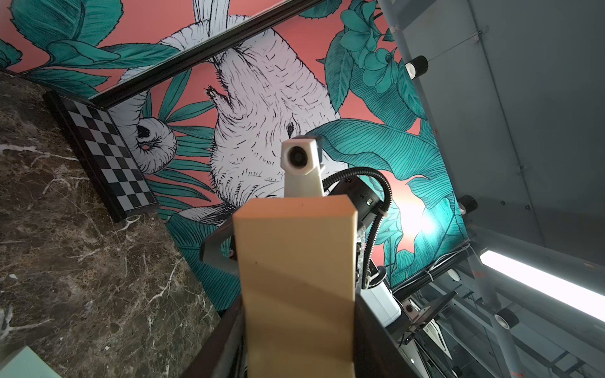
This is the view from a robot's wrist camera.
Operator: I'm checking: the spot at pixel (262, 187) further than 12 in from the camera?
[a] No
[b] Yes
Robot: [b]
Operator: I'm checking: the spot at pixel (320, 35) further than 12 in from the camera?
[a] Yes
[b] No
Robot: [a]
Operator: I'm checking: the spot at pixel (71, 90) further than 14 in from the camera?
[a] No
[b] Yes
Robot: [b]
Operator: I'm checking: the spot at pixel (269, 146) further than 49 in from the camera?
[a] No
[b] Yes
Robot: [a]
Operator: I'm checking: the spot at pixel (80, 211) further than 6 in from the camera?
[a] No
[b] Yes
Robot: [b]
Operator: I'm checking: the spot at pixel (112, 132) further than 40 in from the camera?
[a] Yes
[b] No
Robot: [b]
